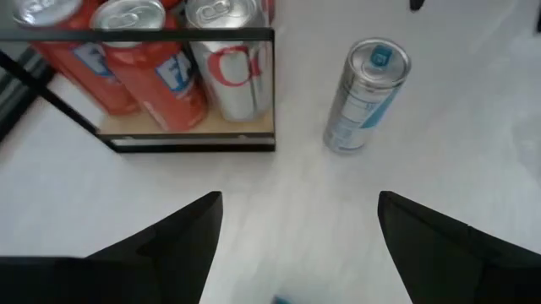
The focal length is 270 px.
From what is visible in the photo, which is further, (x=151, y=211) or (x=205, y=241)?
(x=151, y=211)

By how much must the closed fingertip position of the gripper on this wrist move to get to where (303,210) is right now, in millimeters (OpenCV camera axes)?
(24, 44, 199)

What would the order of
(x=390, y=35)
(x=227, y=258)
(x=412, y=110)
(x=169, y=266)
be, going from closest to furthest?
1. (x=169, y=266)
2. (x=227, y=258)
3. (x=412, y=110)
4. (x=390, y=35)

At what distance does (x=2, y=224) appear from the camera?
1.007 ft

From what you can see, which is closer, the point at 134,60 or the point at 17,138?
the point at 134,60

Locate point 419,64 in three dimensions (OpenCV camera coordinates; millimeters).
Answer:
(211, -130, 391)

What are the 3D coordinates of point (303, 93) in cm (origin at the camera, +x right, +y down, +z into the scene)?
(4.2, -8.4, 37.3)

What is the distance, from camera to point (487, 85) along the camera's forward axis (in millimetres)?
375

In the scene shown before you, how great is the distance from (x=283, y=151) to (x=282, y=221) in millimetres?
86

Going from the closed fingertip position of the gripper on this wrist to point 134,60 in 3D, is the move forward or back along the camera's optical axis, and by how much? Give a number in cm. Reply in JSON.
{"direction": "forward", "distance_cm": 8.8}

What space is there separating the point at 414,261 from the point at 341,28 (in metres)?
0.414

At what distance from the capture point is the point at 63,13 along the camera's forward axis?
7.99 inches

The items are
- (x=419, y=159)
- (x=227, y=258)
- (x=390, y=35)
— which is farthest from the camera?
(x=390, y=35)

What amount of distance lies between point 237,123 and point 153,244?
0.243 m

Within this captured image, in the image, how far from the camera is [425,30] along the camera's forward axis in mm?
418

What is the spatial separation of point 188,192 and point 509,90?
447 millimetres

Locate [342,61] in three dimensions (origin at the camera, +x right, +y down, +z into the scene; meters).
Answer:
(0.101, -0.136, 0.395)

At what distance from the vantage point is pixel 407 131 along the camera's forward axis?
1.141ft

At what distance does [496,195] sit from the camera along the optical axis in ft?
1.025

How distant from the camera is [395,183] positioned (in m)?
0.320

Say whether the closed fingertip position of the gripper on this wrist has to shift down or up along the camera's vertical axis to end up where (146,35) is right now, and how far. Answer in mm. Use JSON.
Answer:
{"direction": "up", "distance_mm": 96}

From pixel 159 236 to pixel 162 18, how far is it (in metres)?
0.186

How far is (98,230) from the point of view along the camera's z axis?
11.92 inches

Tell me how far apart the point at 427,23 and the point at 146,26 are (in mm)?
420

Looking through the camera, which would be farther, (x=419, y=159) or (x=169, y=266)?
(x=419, y=159)

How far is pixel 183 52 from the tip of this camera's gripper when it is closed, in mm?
170

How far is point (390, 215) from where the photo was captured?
0.095 meters
